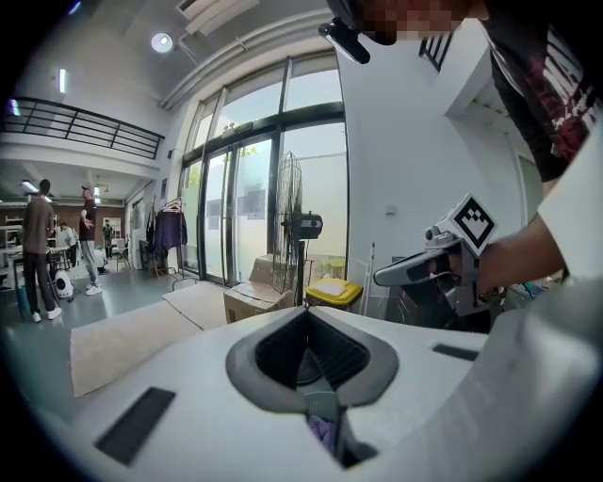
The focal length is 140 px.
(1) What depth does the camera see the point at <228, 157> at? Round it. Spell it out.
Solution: Two hundred three centimetres.
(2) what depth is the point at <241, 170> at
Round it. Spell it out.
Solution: One hundred ninety-nine centimetres.
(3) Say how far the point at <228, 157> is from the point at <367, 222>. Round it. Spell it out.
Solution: Two hundred thirty-four centimetres.
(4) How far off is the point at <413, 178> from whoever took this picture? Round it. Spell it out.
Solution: One hundred five centimetres.
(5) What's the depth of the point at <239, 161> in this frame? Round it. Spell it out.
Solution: Two hundred one centimetres.
